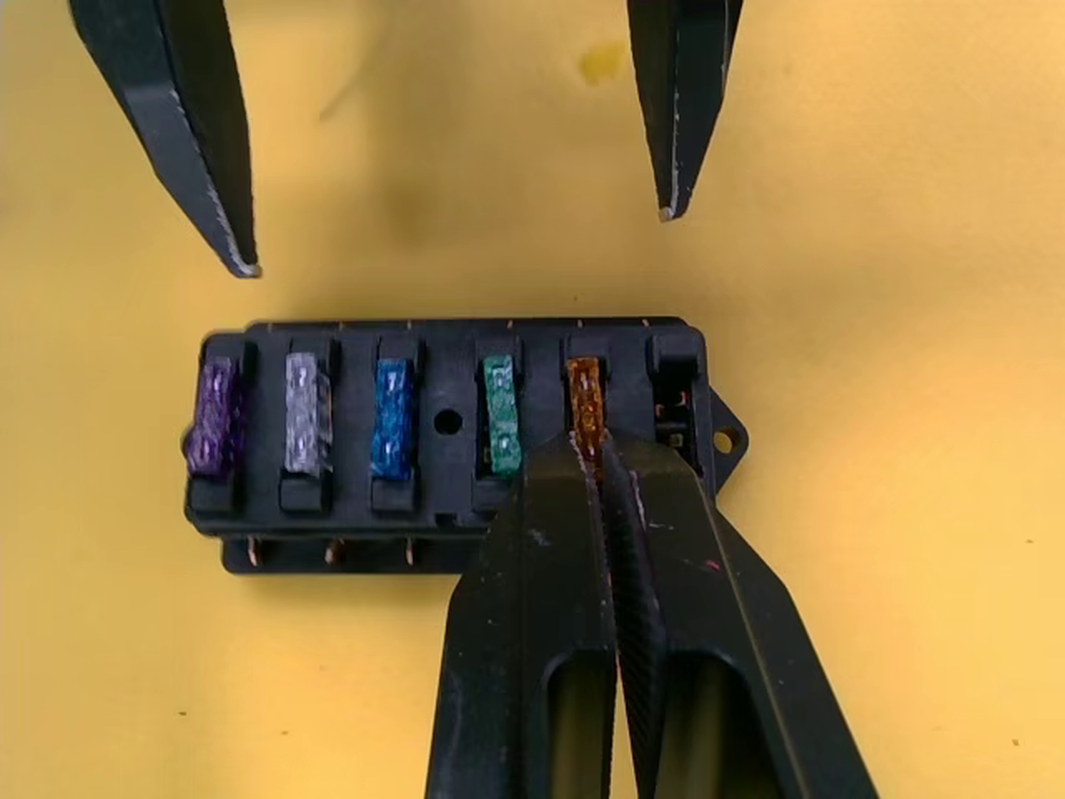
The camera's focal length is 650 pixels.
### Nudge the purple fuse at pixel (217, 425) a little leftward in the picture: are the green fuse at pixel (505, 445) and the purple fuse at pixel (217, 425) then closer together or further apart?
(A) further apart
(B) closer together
(A) further apart

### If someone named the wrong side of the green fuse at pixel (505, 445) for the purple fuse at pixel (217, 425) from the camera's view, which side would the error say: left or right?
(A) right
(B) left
(A) right

